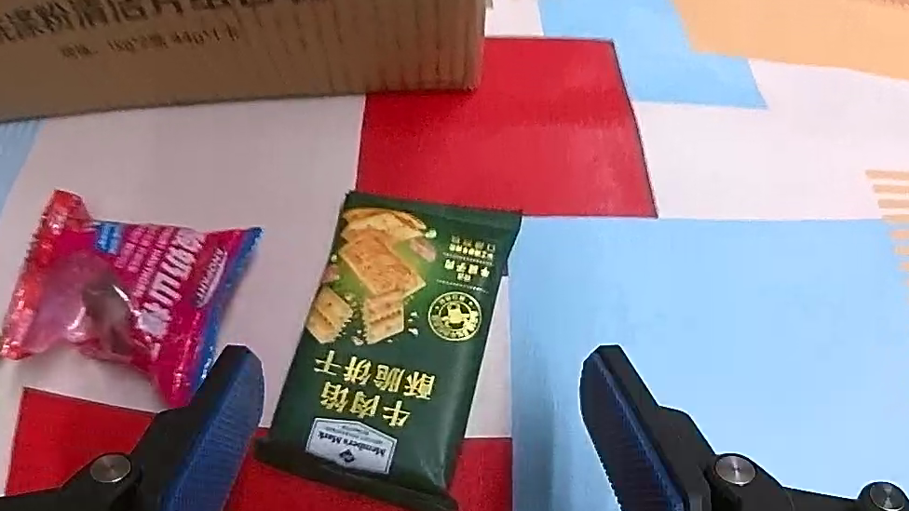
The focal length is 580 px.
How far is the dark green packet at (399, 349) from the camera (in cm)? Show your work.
Physical size: about 4.5 cm
Endpoints: (305, 329), (479, 366)
Size in pixels = sqrt((479 - 305)^2 + (366 - 329)^2) = 178 px
Distance from the camera = focal length * physical size / size in pixels = 580 * 4.5 / 178 = 14.7 cm
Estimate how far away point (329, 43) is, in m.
0.179
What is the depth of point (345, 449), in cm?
12.5
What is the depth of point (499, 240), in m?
0.162
